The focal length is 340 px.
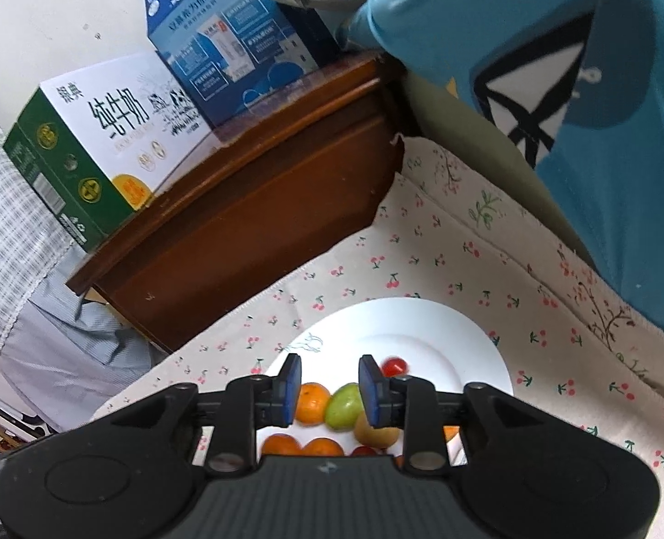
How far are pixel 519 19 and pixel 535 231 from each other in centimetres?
11.8

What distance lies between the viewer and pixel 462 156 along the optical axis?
9.67 inches

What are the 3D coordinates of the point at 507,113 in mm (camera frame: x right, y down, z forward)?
(90, -81, 145)

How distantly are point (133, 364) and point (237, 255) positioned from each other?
436 millimetres

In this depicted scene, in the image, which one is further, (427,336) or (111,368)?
(111,368)

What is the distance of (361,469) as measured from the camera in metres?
0.054

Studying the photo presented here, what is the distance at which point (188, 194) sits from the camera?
0.325 meters

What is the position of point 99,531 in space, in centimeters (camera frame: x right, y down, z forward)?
(-3.5, 3.9, 3.0)

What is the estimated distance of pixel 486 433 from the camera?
0.205ft

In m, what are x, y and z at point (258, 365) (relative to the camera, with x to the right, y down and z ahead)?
(-0.071, 0.093, 0.317)

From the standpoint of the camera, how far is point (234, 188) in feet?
1.131

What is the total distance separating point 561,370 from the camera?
17.2 centimetres

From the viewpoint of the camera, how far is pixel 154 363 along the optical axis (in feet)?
2.127

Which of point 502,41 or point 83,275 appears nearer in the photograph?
point 502,41

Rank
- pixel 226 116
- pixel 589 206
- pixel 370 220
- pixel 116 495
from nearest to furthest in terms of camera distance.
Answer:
pixel 116 495 → pixel 589 206 → pixel 370 220 → pixel 226 116

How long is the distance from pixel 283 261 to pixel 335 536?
0.382 meters

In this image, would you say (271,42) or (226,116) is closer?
(271,42)

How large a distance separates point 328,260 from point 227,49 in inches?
14.91

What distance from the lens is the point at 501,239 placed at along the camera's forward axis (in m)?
0.214

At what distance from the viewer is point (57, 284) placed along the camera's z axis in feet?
1.707

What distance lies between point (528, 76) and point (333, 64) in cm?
33.0

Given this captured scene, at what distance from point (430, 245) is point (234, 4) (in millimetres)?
443

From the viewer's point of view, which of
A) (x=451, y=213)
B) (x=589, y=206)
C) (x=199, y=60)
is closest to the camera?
(x=589, y=206)
